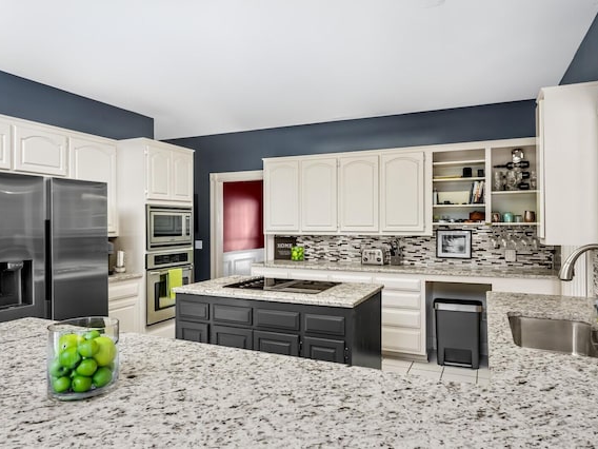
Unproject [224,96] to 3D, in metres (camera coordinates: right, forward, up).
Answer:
(-0.76, 4.30, 1.31)

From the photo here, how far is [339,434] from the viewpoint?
85 cm

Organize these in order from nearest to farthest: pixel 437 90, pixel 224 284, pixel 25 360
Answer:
pixel 25 360, pixel 224 284, pixel 437 90

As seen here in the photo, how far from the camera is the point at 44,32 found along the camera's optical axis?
293 centimetres

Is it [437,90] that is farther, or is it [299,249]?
[299,249]

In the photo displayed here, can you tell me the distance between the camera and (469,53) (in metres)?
3.18

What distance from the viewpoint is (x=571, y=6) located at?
2490 mm

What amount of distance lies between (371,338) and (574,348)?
124 cm

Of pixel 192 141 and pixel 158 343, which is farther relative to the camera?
pixel 192 141

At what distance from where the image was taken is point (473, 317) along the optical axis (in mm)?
3926

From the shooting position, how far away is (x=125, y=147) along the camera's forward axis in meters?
4.47

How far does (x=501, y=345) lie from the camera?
5.34 ft

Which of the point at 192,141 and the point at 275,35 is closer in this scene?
the point at 275,35

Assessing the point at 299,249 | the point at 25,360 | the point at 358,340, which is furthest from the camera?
the point at 299,249

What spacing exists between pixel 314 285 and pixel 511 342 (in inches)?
67.4

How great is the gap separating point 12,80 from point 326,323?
11.4 ft

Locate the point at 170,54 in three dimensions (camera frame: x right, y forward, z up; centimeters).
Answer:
(-99, 325, 131)

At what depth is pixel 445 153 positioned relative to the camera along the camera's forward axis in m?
4.59

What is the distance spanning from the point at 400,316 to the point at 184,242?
2531 millimetres

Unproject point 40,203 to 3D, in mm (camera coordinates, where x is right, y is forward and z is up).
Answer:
(-1952, 3212, 155)

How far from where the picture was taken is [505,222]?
420 cm

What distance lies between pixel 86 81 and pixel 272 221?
2.46 m

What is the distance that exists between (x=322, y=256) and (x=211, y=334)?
2.54 m
